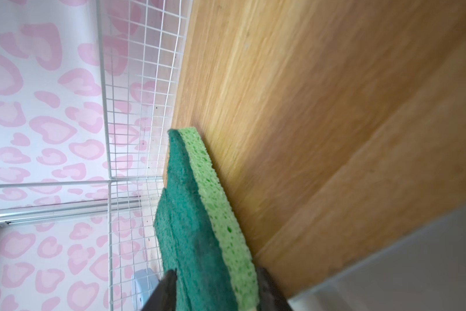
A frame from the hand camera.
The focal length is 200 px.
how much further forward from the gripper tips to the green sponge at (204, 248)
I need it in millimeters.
Approximately 15 mm.
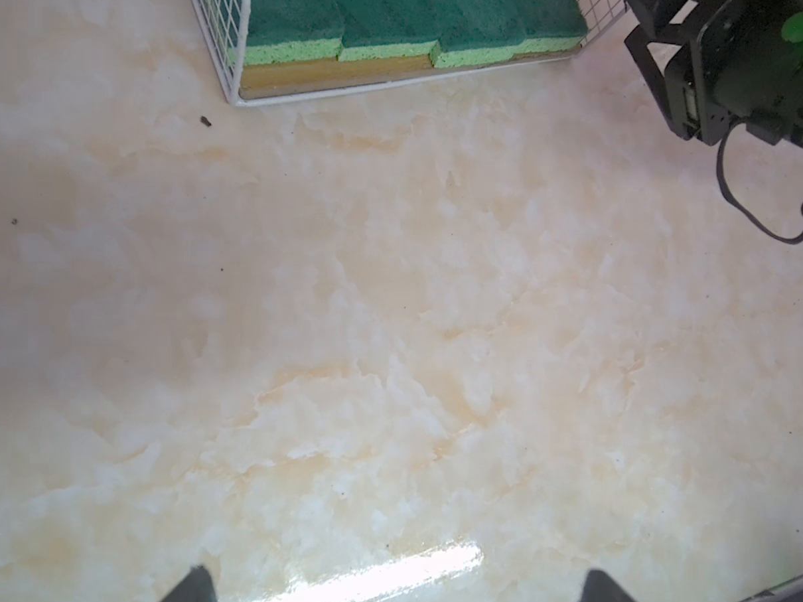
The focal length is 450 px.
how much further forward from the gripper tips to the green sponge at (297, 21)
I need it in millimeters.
Approximately 237 mm.
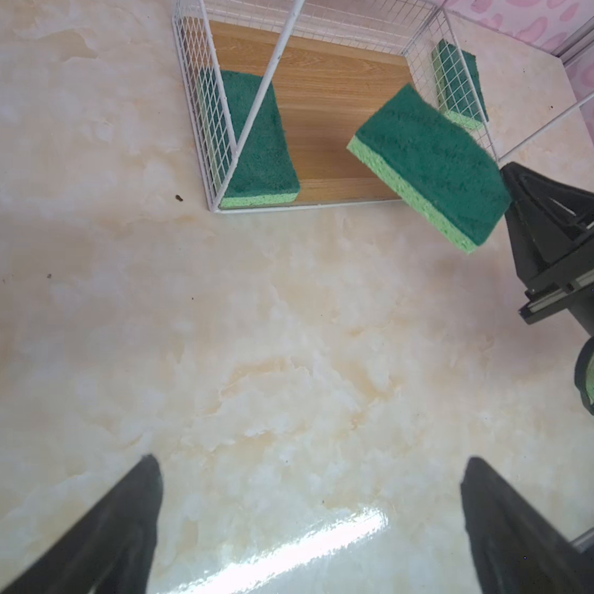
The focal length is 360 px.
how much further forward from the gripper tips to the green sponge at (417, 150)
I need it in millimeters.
Approximately 200 mm.
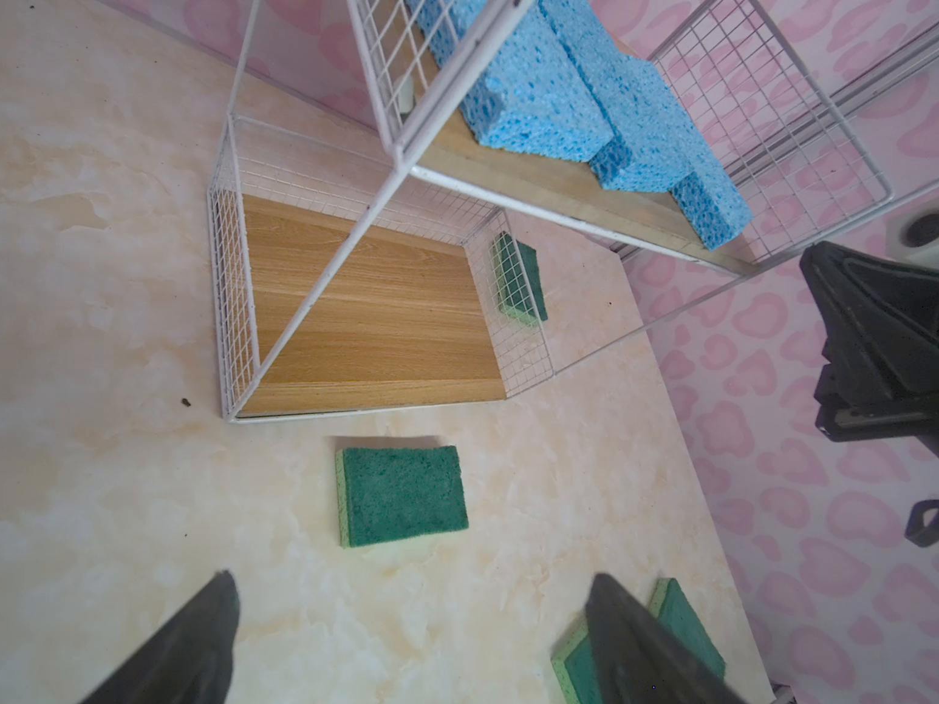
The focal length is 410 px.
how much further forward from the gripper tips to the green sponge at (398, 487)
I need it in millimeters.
Approximately 193 mm.
